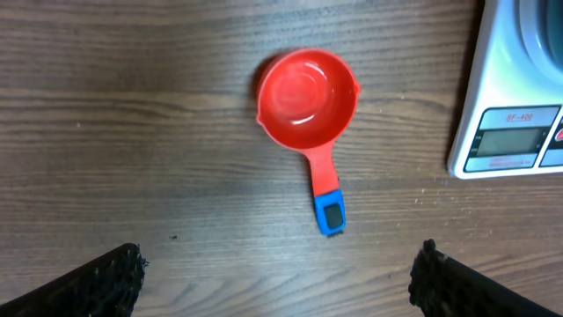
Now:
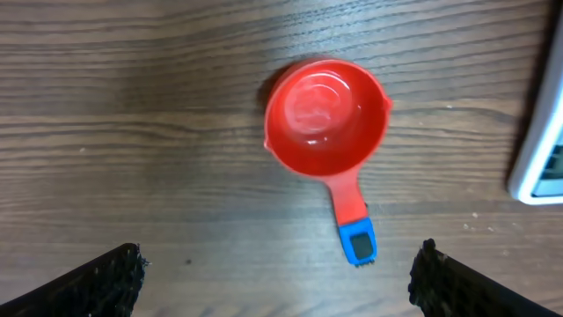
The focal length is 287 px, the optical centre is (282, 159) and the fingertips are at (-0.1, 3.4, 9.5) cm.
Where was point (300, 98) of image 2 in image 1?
[285, 84]
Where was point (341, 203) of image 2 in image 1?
[318, 175]
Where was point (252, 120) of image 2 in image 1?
[241, 102]
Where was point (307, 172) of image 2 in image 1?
[291, 146]
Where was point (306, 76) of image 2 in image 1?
[291, 64]
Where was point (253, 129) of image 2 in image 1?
[242, 110]
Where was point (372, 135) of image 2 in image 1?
[344, 116]
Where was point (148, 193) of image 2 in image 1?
[141, 169]
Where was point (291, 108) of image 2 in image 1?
[277, 93]
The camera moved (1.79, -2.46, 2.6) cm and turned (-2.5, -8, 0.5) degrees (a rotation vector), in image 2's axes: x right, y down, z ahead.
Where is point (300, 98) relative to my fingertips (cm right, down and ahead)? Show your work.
Match in image 1: (285, 84)
Lens distortion: small
Corrected for the turn = (285, 84) rotated by (2.5, 8, -0.5) degrees = (325, 69)
Disparity in y = 69 - 98 = -29 px
Pixels from centre = 69 - 159 = -90 px
Depth = (focal length · move down - pixels from centre · move ahead) / disparity = (287 · (-2.46) - (-90) · 2.6) / (-29) = (-706.02 - (-234)) / (-29) = -472.02 / (-29) = 16.3 cm
Right of the camera = (x - centre x) · depth / focal length = (300 - 282) · 16.3 / 287 = 1.0 cm
Down from the camera = (y - centre y) · depth / focal length = (98 - 159) · 16.3 / 287 = -3.5 cm
Offset = (right, down, depth) - fingertips = (1.0, -3.5, 16.3) - (-0.1, 3.4, 9.5) = (1.1, -6.9, 6.8) cm
If I closed now, would that point be between the fingertips? no
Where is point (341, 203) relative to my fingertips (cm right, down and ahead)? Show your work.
Match in image 1: (318, 175)
Lens distortion: small
Corrected for the turn = (318, 175) rotated by (2.5, 8, -0.5) degrees = (360, 162)
Disparity in y = 162 - 203 = -41 px
Pixels from centre = 162 - 159 = 3 px
Depth = (focal length · move down - pixels from centre · move ahead) / disparity = (287 · (-2.46) - 3 · 2.6) / (-41) = (-706.02 - 7.8) / (-41) = -713.82 / (-41) = 17.4 cm
Right of the camera = (x - centre x) · depth / focal length = (341 - 282) · 17.4 / 287 = 3.6 cm
Down from the camera = (y - centre y) · depth / focal length = (203 - 159) · 17.4 / 287 = 2.7 cm
Offset = (right, down, depth) - fingertips = (3.6, 2.7, 17.4) - (-0.1, 3.4, 9.5) = (3.7, -0.7, 7.9) cm
If I closed now, would that point be between the fingertips? no
